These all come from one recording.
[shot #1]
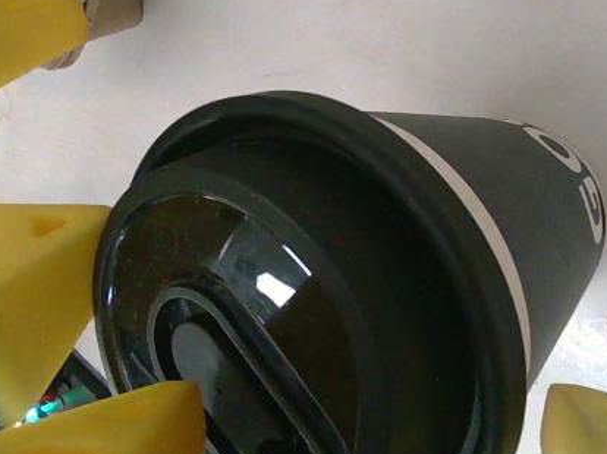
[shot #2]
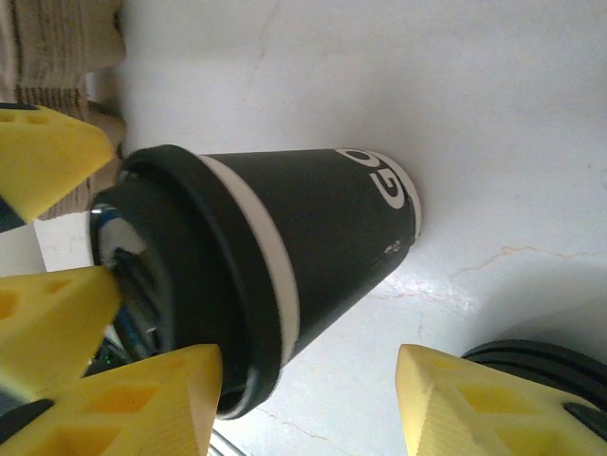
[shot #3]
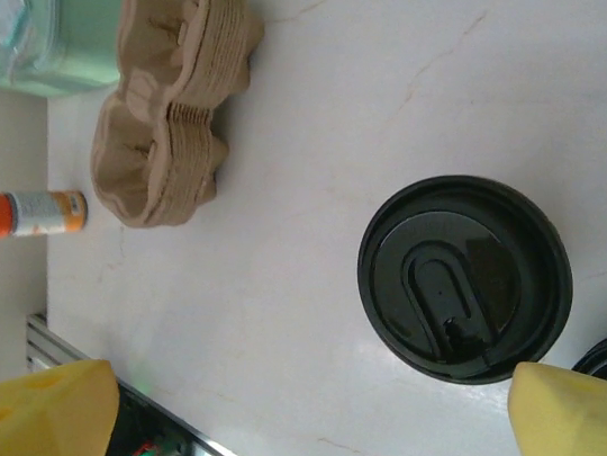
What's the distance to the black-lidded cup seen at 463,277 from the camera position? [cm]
approximately 16.9 centimeters
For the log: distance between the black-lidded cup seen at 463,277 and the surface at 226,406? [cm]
approximately 34.7 centimeters
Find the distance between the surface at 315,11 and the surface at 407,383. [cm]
approximately 29.3 centimeters
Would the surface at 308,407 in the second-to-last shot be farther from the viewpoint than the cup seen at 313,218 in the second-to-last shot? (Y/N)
Y
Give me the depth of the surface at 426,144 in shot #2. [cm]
approximately 16.7 centimeters
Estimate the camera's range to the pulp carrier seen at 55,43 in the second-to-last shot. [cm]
approximately 24.0 centimeters
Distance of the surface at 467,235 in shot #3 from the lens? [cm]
approximately 16.8 centimeters
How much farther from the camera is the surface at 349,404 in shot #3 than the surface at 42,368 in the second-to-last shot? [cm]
25.9 centimeters
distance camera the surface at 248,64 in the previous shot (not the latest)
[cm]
approximately 22.0 centimeters
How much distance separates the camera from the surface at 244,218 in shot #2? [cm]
approximately 9.1 centimeters
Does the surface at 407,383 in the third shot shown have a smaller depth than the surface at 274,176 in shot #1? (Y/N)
N
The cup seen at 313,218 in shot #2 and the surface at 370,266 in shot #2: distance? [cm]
approximately 3.4 centimeters
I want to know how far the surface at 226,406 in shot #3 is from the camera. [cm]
approximately 44.4 centimeters
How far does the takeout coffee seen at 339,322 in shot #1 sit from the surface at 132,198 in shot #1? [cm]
approximately 4.4 centimeters
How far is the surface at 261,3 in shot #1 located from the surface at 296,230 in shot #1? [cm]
approximately 19.4 centimeters
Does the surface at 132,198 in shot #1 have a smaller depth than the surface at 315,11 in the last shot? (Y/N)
Y
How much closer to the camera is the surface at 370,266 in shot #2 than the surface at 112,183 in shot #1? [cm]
23.2 centimeters
